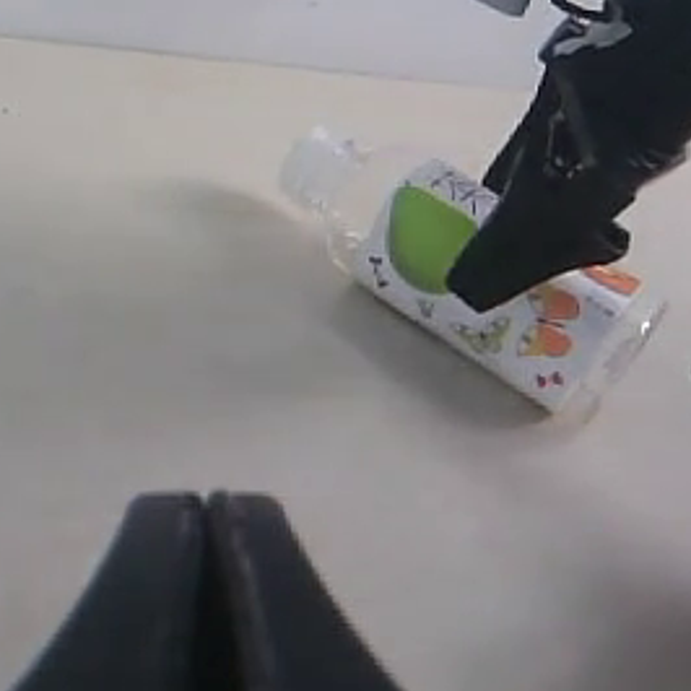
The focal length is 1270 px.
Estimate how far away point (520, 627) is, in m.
0.455
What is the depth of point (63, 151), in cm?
61.5
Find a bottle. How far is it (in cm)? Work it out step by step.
Position in the image: (401, 211)
Endpoints: (297, 146), (627, 368)
Span in the image = sqrt((627 - 297)^2 + (368 - 146)^2) = 398 px
Physical span: about 19.0 cm
Distance from the camera = focal length * physical span / span in the image = 1270 * 19.0 / 398 = 60.6 cm
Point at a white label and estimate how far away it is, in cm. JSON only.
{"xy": [546, 336], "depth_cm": 54.7}
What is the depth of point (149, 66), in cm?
71.9
